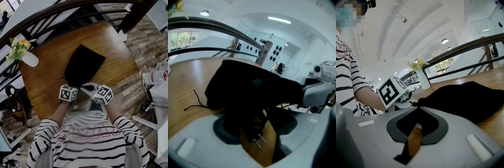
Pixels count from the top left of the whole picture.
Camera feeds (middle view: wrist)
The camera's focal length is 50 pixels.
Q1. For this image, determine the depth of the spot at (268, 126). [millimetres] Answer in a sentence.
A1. The spot at (268, 126) sits 108 mm from the camera.

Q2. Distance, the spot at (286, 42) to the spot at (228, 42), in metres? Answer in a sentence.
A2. The distance from the spot at (286, 42) to the spot at (228, 42) is 3.110 m.

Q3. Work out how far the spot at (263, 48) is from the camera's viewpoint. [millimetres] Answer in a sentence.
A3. From where the picture was taken, the spot at (263, 48) is about 923 mm away.

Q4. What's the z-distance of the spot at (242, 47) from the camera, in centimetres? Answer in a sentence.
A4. The camera sees the spot at (242, 47) at a depth of 329.0 cm.

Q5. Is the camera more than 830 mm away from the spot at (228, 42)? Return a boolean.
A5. true

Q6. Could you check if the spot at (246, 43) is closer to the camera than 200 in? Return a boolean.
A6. true

